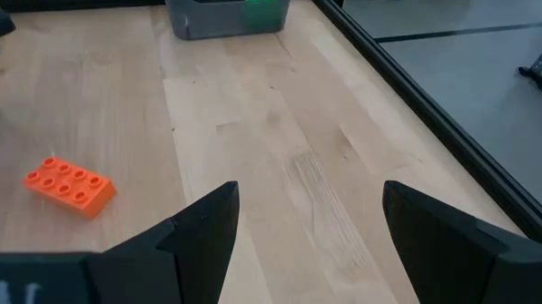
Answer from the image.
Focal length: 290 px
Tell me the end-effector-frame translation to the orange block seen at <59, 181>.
0.196 m left / 0.059 m down / 0.121 m forward
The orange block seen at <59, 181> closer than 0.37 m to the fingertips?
yes
